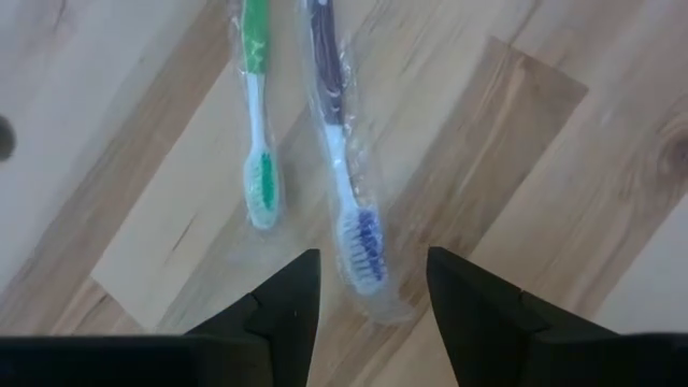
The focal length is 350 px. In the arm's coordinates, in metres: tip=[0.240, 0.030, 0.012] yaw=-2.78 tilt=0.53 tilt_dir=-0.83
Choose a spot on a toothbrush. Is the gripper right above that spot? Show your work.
Toothbrush: pixel (359, 229)
Spot straight below the gripper: (382, 256)
Error right in the picture ≈ -0.007 m
Error up in the picture ≈ 0.009 m
Picture right, in the arm's axes = (cos(yaw), sin(yaw)) = (cos(-2.78), sin(-2.78)) = (-0.935, -0.354)
Picture up, in the arm's axes = (-sin(yaw), cos(yaw)) = (0.354, -0.935)
Move = error right × picture right + error up × picture up = -0.007 × (-0.935, -0.354) + 0.009 × (0.354, -0.935) = (0.010, -0.006) m
Target = tip + move = (0.240, 0.030) + (0.010, -0.006) = (0.250, 0.024) m
Distance to move = √(0.010² + (-0.006)²) = 0.012 m
Lined up (within 0.02 m)? 0.012 < 0.02, so yes
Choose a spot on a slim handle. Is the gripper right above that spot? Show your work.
Slim handle: pixel (328, 82)
Spot straight below the gripper: (382, 256)
Error right in the picture ≈ -0.021 m
Error up in the picture ≈ 0.069 m
Picture right, in the arm's axes = (cos(yaw), sin(yaw)) = (cos(-2.78), sin(-2.78)) = (-0.935, -0.354)
Picture up, in the arm's axes = (-sin(yaw), cos(yaw)) = (0.354, -0.935)
Move = error right × picture right + error up × picture up = -0.021 × (-0.935, -0.354) + 0.069 × (0.354, -0.935) = (0.044, -0.057) m
Target = tip + move = (0.240, 0.030) + (0.044, -0.057) = (0.284, -0.027) m
Distance to move = √(0.044² + (-0.057)²) = 0.072 m
Lined up (within 0.02 m)? 0.072 ≥ 0.02, so no
